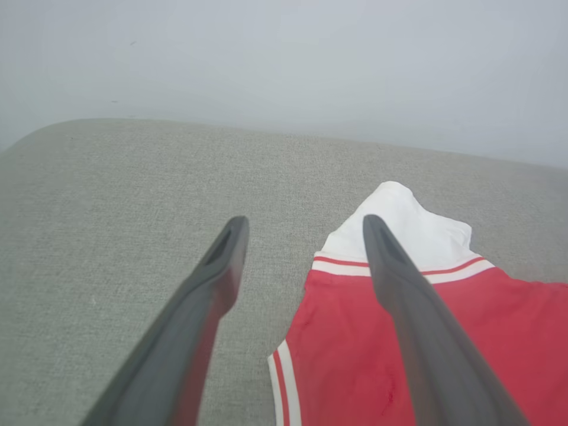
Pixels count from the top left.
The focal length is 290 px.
does the surface at (299, 139) sit further than 310mm away from the lens
(Y/N)

Y

does the surface at (316, 48) sit further than 260mm away from the lens
(Y/N)

Y

does the surface at (92, 259) sit further than 100mm away from the lens
(Y/N)

Y

does the surface at (503, 111) sit further than 270mm away from the lens
(Y/N)

Y

does the surface at (152, 89) sit further than 300mm away from the lens
(Y/N)

Y

does the surface at (133, 224) sit further than 400mm away from the lens
(Y/N)

N

Estimate how far from the lens the surface at (314, 382) is. In millimeters, please. No need to be exact.

roughly 189mm

